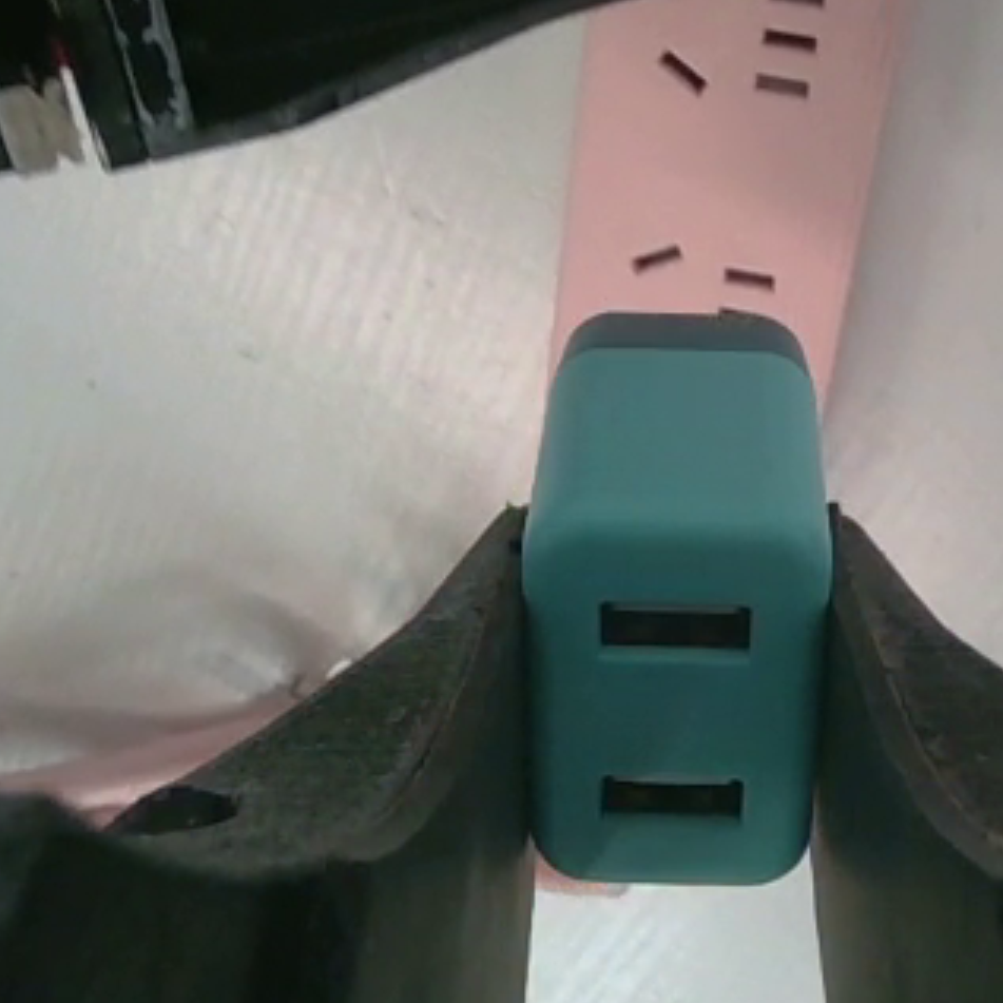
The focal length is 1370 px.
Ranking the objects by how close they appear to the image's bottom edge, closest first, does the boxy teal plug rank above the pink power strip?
yes
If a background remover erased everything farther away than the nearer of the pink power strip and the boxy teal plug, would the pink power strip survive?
no
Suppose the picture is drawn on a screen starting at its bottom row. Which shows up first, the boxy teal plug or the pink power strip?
the boxy teal plug
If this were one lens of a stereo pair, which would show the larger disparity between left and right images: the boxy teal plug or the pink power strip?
the boxy teal plug
